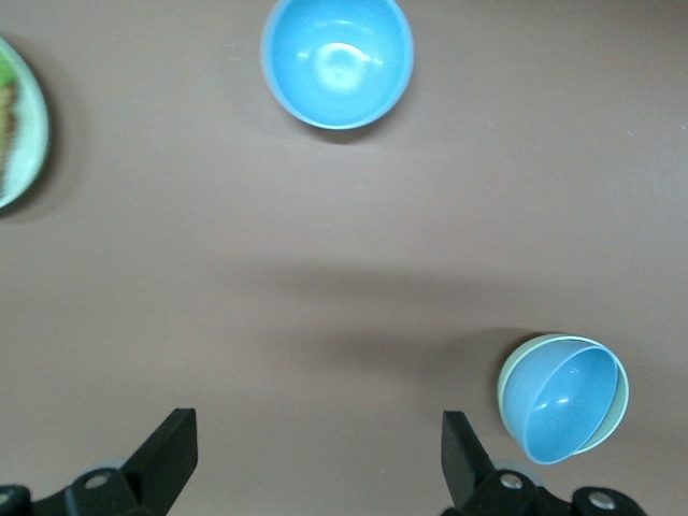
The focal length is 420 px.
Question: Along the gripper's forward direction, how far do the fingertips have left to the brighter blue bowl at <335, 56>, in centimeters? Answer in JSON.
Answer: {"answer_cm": 28.3}

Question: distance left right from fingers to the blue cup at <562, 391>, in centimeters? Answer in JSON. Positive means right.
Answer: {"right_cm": 24.9}

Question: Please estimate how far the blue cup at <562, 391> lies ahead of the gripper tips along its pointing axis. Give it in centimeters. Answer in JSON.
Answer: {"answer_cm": 28.8}

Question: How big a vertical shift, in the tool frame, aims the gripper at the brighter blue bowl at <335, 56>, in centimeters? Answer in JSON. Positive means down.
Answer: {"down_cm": -25.0}

